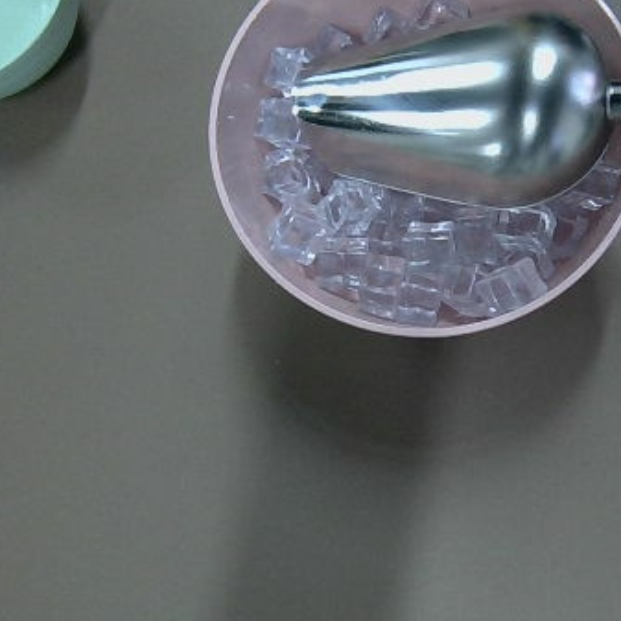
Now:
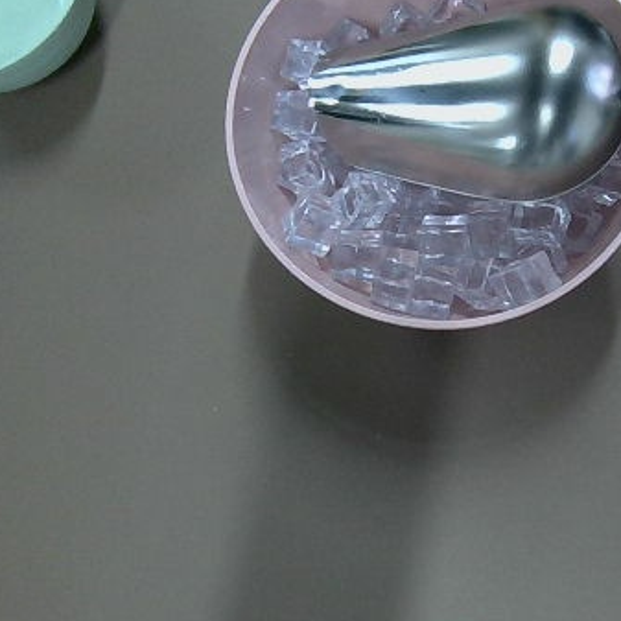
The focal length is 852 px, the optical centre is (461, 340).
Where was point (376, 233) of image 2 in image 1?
[362, 240]
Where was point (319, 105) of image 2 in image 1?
[303, 113]
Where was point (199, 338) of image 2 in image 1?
[187, 346]
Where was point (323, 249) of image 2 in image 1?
[309, 257]
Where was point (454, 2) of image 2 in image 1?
[437, 9]
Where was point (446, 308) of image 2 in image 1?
[433, 315]
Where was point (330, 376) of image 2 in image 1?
[318, 384]
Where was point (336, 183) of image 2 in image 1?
[321, 191]
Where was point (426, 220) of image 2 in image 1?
[412, 227]
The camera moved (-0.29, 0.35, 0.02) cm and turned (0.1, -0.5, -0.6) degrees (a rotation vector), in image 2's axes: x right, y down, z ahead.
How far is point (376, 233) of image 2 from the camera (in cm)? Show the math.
Match in image 1: (362, 240)
Lens distortion: small
Without the rotation = (362, 240) rotated by (-0.1, 0.5, 0.6) degrees = (371, 241)
Disparity in y = 241 - 233 = 8 px, too small to triangulate
Depth ≈ 41.5 cm
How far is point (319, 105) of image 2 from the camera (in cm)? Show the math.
Match in image 1: (303, 113)
Lens distortion: small
Without the rotation = (303, 113) rotated by (-0.1, 0.5, 0.6) degrees = (313, 113)
Disparity in y = 113 - 105 = 8 px, too small to triangulate
Depth ≈ 39.2 cm
